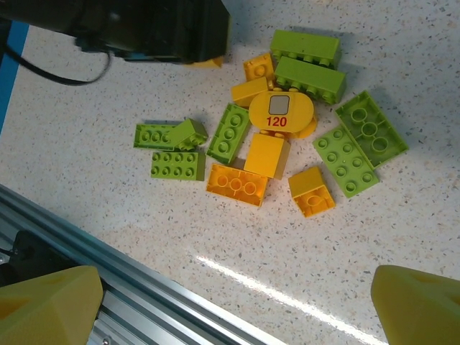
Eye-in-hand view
### Which way would a fan aimed from the small green brick at (169, 165) at the green lego at (336, 147) push the air, right or left as seen by the camera?
A: left
B: right
B

### Which would be the incorrect pick if the instruction was 'take the one on the right in this view', the green lego at (336, 147) or the small green brick at (169, 165)?
A: the green lego
B: the small green brick
B

